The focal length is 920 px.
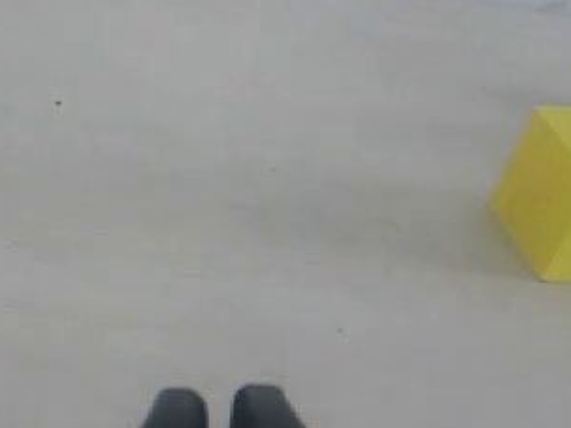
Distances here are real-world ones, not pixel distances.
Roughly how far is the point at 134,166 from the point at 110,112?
50 mm

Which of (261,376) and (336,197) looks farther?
(336,197)

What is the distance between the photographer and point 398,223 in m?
0.459

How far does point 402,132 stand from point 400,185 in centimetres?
5.7

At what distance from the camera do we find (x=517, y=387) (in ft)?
1.257

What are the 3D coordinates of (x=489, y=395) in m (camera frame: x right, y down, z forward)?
(0.081, 0.072, 0.376)

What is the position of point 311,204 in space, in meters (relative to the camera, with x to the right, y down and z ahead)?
(0.013, -0.005, 0.453)

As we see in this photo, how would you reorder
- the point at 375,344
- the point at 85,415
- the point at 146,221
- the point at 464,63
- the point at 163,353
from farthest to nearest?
the point at 464,63
the point at 146,221
the point at 375,344
the point at 163,353
the point at 85,415

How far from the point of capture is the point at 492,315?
41.7 centimetres

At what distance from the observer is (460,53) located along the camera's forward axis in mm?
642

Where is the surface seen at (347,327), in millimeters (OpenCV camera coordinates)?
(26, 47, 388)

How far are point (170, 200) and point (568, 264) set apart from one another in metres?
0.189

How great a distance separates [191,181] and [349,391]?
140 mm

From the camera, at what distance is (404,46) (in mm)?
629

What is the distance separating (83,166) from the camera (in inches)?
17.10

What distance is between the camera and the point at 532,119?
46.4 cm

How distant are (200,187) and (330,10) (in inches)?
10.02

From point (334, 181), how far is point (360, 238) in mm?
45

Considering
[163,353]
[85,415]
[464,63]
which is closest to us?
[85,415]

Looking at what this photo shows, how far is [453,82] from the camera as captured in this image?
1.979 feet

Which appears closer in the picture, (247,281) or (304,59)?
(247,281)

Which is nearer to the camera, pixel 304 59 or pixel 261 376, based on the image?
pixel 261 376

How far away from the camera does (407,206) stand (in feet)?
1.554
